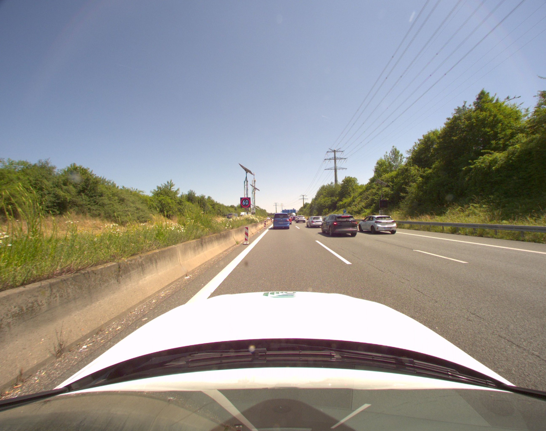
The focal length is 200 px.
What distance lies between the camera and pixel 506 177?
57.3 feet

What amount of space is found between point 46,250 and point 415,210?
27.5m

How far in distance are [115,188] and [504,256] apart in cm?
4653

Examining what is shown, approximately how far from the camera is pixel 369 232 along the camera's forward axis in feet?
54.7

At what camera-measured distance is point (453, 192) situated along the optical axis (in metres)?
22.0

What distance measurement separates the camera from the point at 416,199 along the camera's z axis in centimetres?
2614

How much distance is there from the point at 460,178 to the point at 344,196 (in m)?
47.2

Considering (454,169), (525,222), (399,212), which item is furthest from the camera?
(399,212)

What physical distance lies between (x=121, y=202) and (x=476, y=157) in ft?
162

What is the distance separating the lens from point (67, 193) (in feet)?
86.4

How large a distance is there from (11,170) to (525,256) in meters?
40.1

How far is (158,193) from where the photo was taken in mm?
48575

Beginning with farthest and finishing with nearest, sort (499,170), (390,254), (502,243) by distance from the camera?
1. (499,170)
2. (502,243)
3. (390,254)

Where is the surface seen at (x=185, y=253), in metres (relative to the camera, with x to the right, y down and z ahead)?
(-2.54, 1.07, 5.71)

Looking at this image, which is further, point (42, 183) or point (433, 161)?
point (433, 161)

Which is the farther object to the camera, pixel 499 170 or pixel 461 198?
pixel 461 198

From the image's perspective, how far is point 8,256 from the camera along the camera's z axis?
2500 mm

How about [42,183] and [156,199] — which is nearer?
[42,183]

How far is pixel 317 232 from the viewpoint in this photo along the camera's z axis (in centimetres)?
1778

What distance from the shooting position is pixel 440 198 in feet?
76.6

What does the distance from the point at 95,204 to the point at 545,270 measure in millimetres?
42815

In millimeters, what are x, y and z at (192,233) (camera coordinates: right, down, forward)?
(-2842, 632, 6878)

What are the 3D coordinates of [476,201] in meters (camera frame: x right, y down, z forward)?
(18.77, -1.23, 19.20)
